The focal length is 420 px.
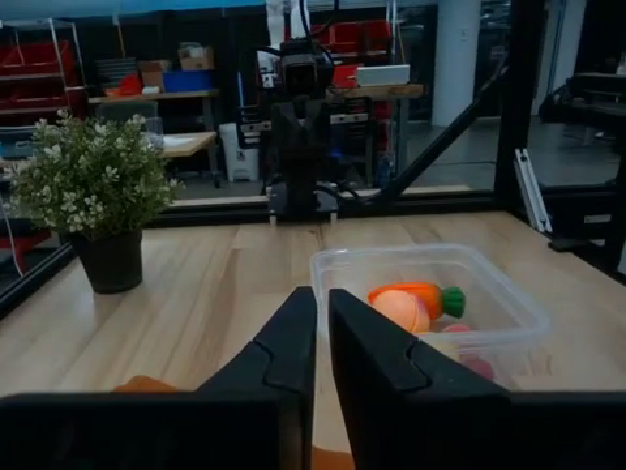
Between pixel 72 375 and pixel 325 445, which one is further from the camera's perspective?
pixel 72 375

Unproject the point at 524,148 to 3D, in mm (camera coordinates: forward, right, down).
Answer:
(744, 360, -148)

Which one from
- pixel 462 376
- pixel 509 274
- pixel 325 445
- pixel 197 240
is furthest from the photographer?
pixel 197 240

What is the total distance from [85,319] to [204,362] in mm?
180

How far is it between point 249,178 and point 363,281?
4.16 metres

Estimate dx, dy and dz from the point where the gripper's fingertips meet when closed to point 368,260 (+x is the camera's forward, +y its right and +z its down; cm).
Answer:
(34.3, 5.5, 0.7)

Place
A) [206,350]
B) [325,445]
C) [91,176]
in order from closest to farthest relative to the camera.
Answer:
[325,445], [206,350], [91,176]

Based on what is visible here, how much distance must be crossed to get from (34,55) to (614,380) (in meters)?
5.57

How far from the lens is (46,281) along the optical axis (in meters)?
0.57

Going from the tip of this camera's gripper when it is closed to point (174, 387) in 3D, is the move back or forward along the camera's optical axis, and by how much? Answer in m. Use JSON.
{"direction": "forward", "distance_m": 0.247}

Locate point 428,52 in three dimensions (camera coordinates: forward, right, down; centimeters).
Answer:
(479.1, 127.3, -202.3)

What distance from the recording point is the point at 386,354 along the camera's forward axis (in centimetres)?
7.0

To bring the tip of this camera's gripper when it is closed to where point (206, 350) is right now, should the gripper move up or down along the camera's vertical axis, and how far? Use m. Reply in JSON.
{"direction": "down", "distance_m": 0.093}

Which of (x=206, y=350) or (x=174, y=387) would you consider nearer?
(x=174, y=387)

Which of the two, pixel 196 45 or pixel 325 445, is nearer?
pixel 325 445

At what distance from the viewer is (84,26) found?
439.6 centimetres

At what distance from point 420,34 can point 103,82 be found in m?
3.56

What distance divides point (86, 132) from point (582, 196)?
2.803 ft

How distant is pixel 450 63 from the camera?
4711 millimetres

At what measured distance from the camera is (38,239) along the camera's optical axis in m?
2.78

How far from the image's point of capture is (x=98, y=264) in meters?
0.50

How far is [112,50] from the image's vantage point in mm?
4497

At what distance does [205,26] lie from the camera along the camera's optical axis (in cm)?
456.4

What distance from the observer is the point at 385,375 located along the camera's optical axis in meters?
0.07

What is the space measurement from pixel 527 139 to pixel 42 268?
79.9 centimetres

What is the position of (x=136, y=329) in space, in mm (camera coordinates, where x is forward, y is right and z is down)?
(444, -192, 103)

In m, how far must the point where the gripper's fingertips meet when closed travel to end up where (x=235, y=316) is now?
0.37
